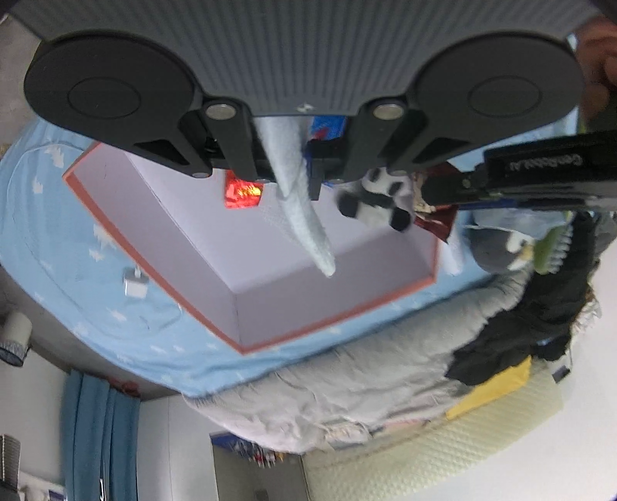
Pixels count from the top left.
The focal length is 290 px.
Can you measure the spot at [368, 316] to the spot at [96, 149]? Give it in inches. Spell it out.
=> twenty-two inches
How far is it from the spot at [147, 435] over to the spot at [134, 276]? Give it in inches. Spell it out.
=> seventy-six inches
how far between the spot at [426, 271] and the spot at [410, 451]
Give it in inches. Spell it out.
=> sixty-four inches
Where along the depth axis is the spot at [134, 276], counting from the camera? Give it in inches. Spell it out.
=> sixteen inches
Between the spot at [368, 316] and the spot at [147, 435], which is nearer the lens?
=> the spot at [368, 316]
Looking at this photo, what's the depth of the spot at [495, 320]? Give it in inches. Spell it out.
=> twenty-three inches
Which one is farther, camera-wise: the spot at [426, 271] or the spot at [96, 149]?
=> the spot at [426, 271]
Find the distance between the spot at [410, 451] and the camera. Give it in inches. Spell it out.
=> fifty-six inches
